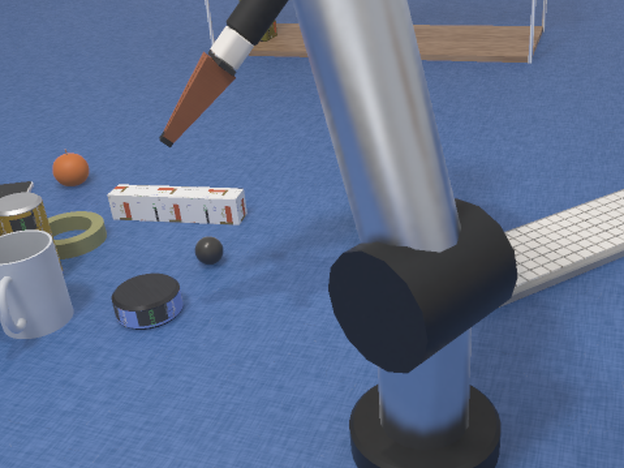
### Tell me which of the spot at pixel <59, 359> and the spot at pixel <620, 224> sits nearer to the lens.
spot at pixel <59, 359>

### Tell me which of the spot at pixel <579, 167> and the spot at pixel <57, 286> sits nearer to the lens.
spot at pixel <57, 286>

### Tell me which of the spot at pixel <334, 196> and the keyboard at <603, 232> sits nearer to the lens.
keyboard at <603, 232>

### Tell me which of the spot at pixel <366, 48> and the can at <147, 301> sits nearer to the lens.
spot at pixel <366, 48>

### Measure the straight-line distance from the spot at pixel <57, 286> to the keyboard at <603, 232>. (in centimeters)
72.1

### Using depth, how far is the spot at pixel <334, 196> from the spot at pixel <59, 359> in centimeters?
51.7

### Please report the distance between the lens and the spot at pixel <588, 226>. (in centimeters)
101.6

